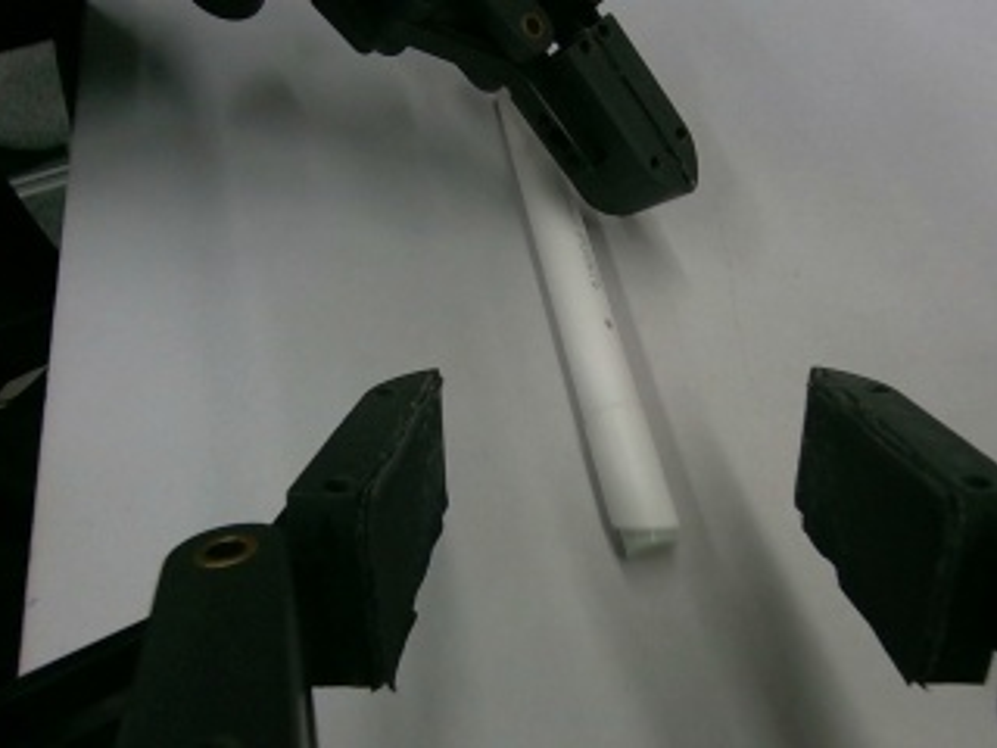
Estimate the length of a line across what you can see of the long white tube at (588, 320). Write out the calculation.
Actual span ~ 1.2 cm
Edge pixels: (560, 329), (607, 314)
Apparent span = sqrt((607 - 560)**2 + (329 - 314)**2) = 49 px
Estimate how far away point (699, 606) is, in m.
0.13
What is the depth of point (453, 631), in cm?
12.7
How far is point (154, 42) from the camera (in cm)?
23.4
